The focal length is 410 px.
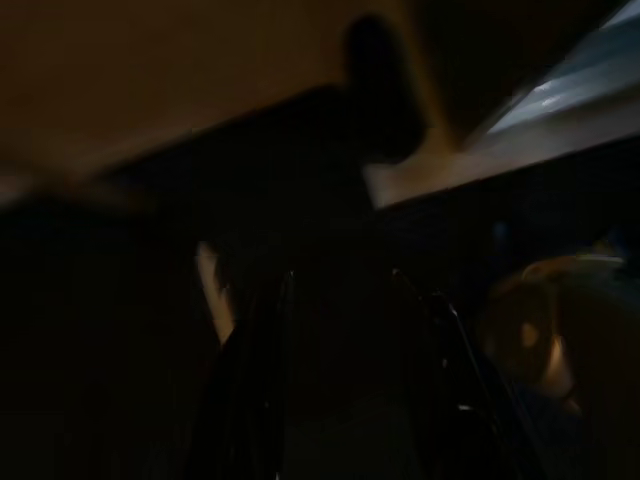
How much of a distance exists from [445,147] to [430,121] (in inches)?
1.75

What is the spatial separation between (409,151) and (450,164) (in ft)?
0.21

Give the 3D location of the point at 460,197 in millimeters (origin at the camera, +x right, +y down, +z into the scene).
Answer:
(204, -60, 602)

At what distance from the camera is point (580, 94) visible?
1.710 ft

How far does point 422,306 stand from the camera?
8.8 centimetres

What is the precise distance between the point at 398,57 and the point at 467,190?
22.9cm

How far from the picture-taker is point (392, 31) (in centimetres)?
61.8

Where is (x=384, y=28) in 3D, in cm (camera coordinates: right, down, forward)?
(9.5, -32.4, 62.3)

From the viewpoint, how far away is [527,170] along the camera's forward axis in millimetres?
589

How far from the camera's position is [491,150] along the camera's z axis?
598 millimetres

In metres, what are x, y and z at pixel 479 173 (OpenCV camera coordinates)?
(0.230, -0.095, 0.594)

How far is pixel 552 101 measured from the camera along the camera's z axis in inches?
20.57

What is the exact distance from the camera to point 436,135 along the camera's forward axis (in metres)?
0.60

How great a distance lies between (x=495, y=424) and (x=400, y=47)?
25.12 inches

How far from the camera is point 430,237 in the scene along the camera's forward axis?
0.61m

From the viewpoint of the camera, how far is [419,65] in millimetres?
600
